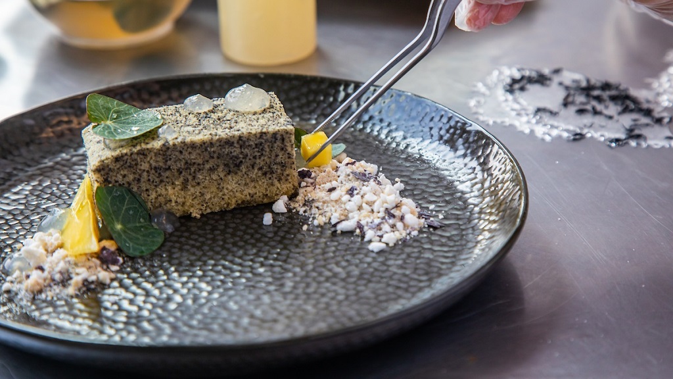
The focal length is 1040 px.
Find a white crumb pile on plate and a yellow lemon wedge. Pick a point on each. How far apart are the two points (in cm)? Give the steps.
White crumb pile on plate: pixel (357, 203), depth ≈ 44.7 cm
Yellow lemon wedge: pixel (81, 222), depth ≈ 42.5 cm
Gap across the image ≈ 11.4 cm
Depth gap = 44.7 − 42.5 = 2.2 cm
Straight-line distance = √(gap across the image² + depth gap²) = √(11.4² + 2.2²) = 11.6 cm
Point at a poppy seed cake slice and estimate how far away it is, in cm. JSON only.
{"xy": [203, 159], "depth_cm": 44.8}
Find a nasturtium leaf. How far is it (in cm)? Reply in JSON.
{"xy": [119, 118], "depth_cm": 44.7}
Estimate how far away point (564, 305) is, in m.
0.412
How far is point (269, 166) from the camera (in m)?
0.458
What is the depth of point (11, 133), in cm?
49.7
